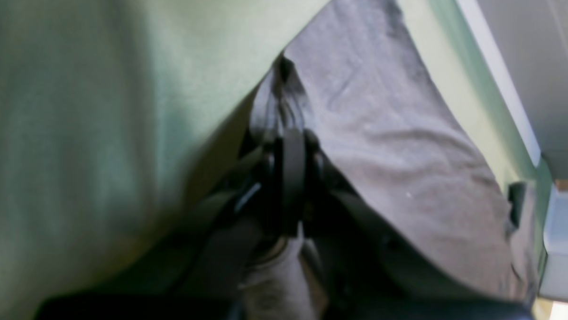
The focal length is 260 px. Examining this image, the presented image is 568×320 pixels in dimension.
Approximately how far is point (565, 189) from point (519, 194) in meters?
0.277

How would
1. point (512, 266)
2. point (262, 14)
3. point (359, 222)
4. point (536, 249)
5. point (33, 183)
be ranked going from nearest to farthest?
point (359, 222) → point (33, 183) → point (262, 14) → point (512, 266) → point (536, 249)

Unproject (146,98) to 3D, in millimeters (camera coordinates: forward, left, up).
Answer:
(171, 91, 40)

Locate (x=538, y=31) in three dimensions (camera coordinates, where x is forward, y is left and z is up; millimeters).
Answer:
(398, -402, 203)

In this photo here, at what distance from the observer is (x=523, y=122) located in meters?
0.510

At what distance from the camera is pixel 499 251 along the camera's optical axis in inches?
16.95

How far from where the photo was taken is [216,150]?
0.193 meters

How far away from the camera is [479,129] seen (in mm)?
410

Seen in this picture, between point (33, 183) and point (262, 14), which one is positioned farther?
point (262, 14)

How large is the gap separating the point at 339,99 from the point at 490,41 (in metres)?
0.398

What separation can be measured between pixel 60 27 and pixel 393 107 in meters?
0.291

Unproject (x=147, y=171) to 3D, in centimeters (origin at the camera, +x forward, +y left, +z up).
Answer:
(16.9, 8.9, -0.7)

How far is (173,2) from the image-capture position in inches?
7.23

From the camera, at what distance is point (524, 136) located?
0.514 meters

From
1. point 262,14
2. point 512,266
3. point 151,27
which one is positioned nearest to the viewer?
point 151,27

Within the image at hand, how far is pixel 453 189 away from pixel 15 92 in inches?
17.71

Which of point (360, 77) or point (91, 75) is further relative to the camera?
point (360, 77)

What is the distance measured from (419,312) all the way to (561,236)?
813mm

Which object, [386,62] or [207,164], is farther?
[386,62]

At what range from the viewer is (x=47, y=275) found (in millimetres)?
140

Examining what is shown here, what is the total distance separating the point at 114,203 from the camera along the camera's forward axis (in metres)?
0.158

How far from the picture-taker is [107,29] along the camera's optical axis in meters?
0.161

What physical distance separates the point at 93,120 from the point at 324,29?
0.207m
